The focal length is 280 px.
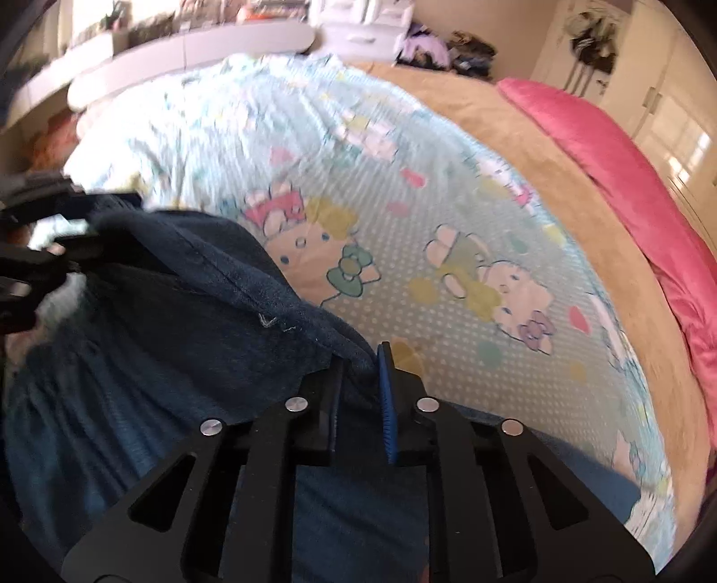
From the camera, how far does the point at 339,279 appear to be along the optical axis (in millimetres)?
179

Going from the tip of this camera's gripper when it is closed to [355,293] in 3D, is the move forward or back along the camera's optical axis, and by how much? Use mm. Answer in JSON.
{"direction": "forward", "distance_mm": 46}

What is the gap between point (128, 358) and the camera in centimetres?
11.9

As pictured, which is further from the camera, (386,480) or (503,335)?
(503,335)

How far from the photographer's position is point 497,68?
1.70m

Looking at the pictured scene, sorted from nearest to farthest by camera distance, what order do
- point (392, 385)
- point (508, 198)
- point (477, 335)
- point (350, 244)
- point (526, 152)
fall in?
point (392, 385) → point (477, 335) → point (350, 244) → point (508, 198) → point (526, 152)

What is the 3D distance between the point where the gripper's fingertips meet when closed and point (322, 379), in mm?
40

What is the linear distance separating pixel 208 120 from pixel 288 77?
224 mm

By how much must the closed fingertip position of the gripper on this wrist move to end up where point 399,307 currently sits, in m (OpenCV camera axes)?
(0.025, -0.023, 0.046)

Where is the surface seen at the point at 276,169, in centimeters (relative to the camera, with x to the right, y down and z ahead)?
(-7.6, -10.8, 23.3)

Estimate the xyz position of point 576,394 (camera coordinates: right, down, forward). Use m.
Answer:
(0.170, 0.085, 0.153)

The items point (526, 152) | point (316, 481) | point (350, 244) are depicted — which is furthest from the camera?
point (526, 152)

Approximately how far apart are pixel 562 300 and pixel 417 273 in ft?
0.49

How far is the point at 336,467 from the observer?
113 mm

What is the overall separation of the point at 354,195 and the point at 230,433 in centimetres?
20.5

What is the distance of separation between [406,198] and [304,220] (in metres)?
0.10

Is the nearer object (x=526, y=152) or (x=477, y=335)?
(x=477, y=335)

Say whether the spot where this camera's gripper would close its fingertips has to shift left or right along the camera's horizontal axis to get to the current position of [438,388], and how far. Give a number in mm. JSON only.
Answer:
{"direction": "right", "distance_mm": 46}

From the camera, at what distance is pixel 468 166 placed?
30.0 centimetres

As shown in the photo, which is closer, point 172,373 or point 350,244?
point 172,373

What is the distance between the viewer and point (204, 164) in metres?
0.23

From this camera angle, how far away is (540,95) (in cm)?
62.4

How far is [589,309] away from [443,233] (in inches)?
6.89

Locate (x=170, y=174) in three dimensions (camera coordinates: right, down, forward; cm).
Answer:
(-18.8, -11.2, 21.4)

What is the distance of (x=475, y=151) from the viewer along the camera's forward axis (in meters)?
0.33

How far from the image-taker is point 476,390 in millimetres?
150

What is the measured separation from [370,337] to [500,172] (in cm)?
29.5
